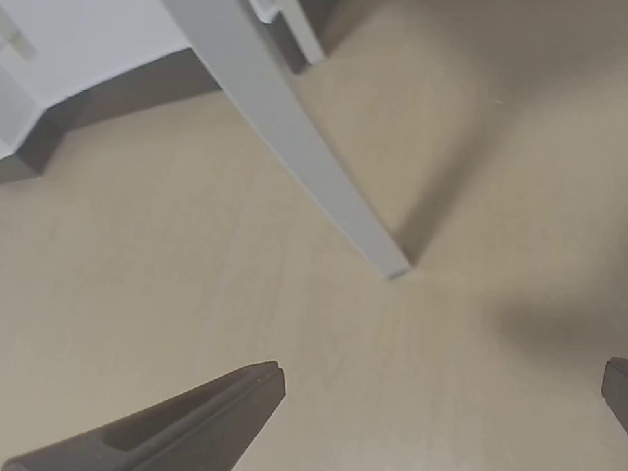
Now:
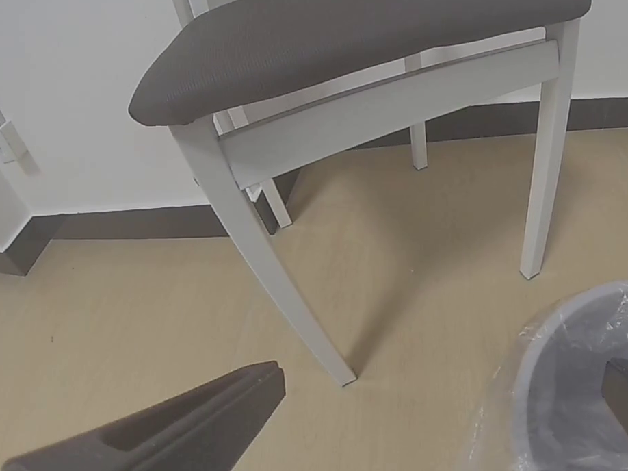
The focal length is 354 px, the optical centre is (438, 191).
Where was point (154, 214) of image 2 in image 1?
[155, 69]
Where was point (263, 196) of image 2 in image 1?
[281, 18]
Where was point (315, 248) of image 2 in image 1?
[356, 82]
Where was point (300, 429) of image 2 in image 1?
[317, 345]
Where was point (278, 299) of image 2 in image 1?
[207, 44]
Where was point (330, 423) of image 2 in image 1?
[364, 337]
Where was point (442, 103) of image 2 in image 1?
out of view
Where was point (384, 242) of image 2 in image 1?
[455, 67]
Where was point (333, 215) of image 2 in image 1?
[382, 44]
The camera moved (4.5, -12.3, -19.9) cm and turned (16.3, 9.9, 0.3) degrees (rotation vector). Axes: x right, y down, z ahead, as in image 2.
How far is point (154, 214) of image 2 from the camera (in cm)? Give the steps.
Match in image 1: (155, 69)
Lens distortion: too large to triangulate
Depth ≈ 63.5 cm
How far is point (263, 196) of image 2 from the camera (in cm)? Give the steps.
Match in image 1: (281, 18)
Lens distortion: too large to triangulate
Depth ≈ 64.0 cm
